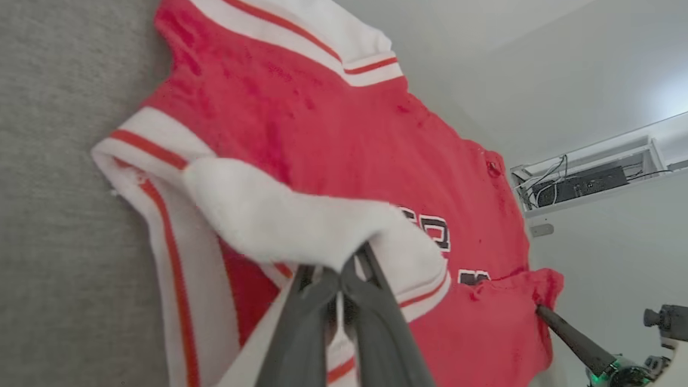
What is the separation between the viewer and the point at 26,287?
0.086 meters

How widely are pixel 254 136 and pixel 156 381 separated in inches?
3.62

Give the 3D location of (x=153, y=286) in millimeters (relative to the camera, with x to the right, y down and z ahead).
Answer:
(-56, 27, 108)

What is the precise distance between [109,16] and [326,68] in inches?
4.44

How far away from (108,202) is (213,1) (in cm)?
10.0

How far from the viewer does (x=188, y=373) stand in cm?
10.9

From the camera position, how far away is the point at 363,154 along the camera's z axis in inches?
8.52

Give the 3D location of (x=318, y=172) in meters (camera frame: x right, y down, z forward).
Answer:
(-0.012, -0.010, 0.176)

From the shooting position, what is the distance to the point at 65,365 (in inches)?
3.45

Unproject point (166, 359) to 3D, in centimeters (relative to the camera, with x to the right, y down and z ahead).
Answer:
(-5.1, 4.7, 10.6)

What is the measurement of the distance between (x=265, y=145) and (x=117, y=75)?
2.35 inches

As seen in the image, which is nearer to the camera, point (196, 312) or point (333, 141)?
point (196, 312)

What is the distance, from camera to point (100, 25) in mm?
117

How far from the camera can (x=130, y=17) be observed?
0.411ft

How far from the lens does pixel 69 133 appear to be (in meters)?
0.101

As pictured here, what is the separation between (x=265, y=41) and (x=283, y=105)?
0.033 metres

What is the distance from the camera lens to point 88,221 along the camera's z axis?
0.099 metres

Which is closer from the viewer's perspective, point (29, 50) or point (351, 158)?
point (29, 50)

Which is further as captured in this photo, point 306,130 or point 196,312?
point 306,130

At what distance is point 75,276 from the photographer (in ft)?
0.308

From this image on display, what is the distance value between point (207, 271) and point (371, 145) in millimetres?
135
